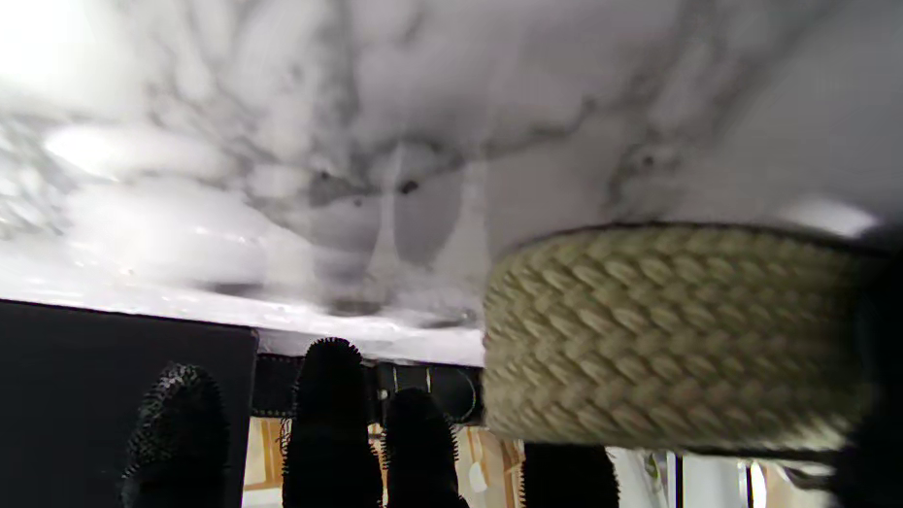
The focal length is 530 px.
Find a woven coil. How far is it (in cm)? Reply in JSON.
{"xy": [670, 329], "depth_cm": 7.2}
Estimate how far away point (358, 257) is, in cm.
10.3
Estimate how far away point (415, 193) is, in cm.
7.3
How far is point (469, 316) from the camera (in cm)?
15.1
